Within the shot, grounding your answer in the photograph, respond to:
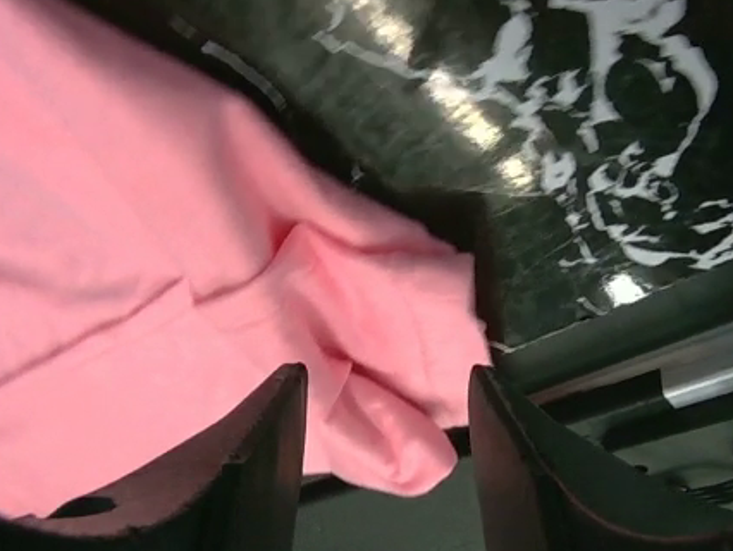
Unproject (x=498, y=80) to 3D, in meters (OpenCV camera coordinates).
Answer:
(0.033, -0.049, 0.168)

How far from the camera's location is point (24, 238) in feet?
0.821

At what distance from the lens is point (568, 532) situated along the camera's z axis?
6.9 cm

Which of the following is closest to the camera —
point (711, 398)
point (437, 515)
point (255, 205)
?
point (255, 205)

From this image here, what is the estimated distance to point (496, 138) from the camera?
0.587 feet

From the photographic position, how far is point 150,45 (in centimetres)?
18.4

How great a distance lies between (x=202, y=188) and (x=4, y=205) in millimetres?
103

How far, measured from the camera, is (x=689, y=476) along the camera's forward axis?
0.243 meters

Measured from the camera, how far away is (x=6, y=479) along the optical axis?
0.406 m

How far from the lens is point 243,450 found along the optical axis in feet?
0.318

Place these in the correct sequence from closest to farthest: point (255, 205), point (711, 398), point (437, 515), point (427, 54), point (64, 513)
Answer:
1. point (64, 513)
2. point (427, 54)
3. point (255, 205)
4. point (711, 398)
5. point (437, 515)

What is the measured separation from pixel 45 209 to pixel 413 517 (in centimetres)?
21.4

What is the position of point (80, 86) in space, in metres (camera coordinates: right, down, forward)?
(-0.071, -0.047, 0.170)

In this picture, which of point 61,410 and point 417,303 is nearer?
point 417,303

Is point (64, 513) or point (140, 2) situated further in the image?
point (140, 2)

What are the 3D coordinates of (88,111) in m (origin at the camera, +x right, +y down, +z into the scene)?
(-0.070, -0.042, 0.175)

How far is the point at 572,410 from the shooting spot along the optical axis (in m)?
0.251

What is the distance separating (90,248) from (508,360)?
6.13 inches

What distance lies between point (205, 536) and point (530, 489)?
4.1 centimetres

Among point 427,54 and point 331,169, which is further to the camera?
point 331,169

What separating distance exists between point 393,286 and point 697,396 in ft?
0.382

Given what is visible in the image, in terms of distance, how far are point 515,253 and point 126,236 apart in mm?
132

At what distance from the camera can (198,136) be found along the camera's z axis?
17.6cm
